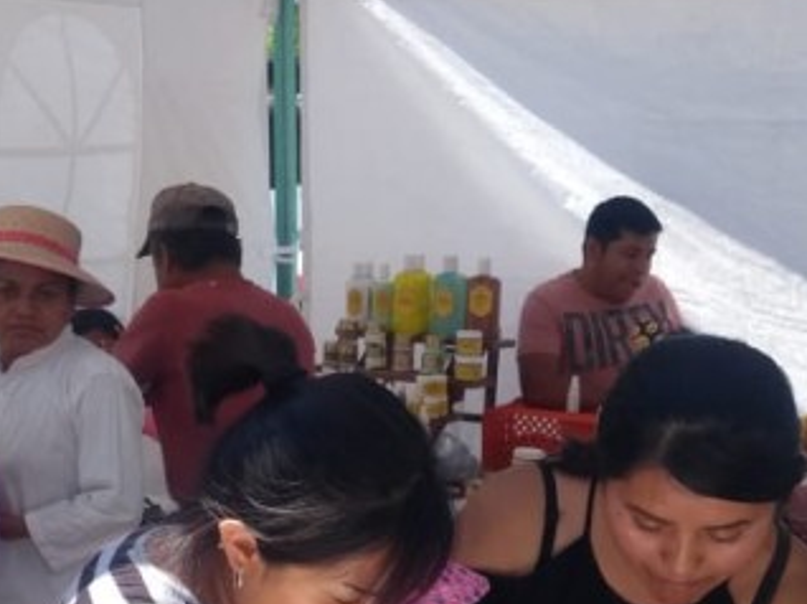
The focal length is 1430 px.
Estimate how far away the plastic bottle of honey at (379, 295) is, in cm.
482.4
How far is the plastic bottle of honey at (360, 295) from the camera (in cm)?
491.2
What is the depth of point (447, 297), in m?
4.71
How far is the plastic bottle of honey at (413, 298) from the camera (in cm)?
474.6
